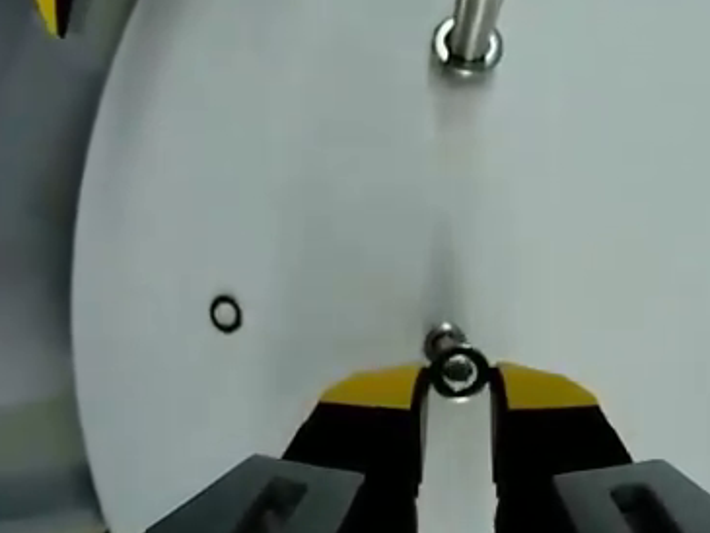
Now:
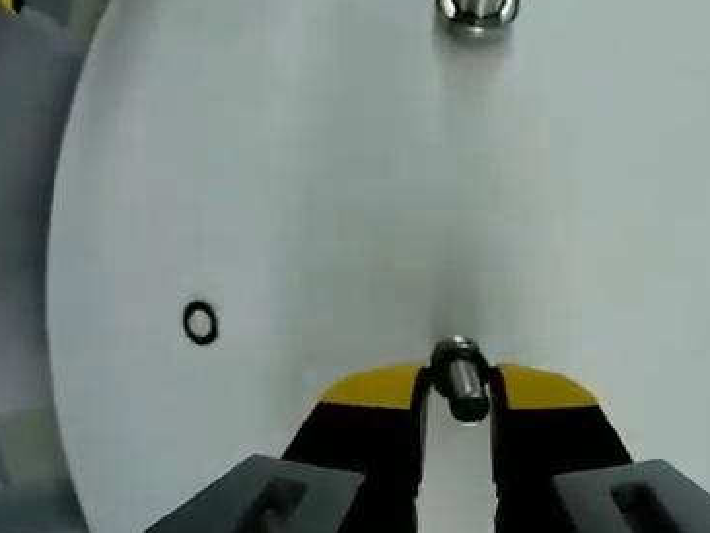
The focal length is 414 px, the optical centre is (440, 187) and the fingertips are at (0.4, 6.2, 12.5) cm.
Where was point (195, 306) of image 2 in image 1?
[221, 299]
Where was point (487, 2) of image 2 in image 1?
[475, 49]
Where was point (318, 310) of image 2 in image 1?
[327, 305]
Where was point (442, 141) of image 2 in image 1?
[435, 165]
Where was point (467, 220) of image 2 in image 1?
[458, 235]
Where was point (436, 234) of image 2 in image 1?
[432, 245]
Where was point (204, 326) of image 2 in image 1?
[229, 317]
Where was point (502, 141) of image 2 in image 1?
[486, 166]
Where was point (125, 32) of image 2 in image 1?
[146, 50]
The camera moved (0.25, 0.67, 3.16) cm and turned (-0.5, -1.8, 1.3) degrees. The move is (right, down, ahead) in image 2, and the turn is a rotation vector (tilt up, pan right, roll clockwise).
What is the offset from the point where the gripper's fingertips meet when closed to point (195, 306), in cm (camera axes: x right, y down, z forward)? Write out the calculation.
Same point in image 1: (221, 299)
Lens distortion: too large to triangulate
Estimated depth ~ 14.7 cm
Right of the camera ~ -10.3 cm
Down from the camera ~ 5.0 cm
Offset = (right, down, depth) - fingertips = (-10.3, 5.0, 14.7) - (0.4, 6.2, 12.5) = (-10.7, -1.2, 2.2) cm
Would closing now pinch that exact spot? no
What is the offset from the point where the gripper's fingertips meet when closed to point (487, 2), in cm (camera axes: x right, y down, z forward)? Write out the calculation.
Same point in image 1: (475, 49)
Lens distortion: too large to triangulate
Estimated depth ~ 15.0 cm
Right of the camera ~ 1.8 cm
Down from the camera ~ -7.2 cm
Offset = (right, down, depth) - fingertips = (1.8, -7.2, 15.0) - (0.4, 6.2, 12.5) = (1.4, -13.4, 2.5) cm
Would closing now pinch that exact spot? no
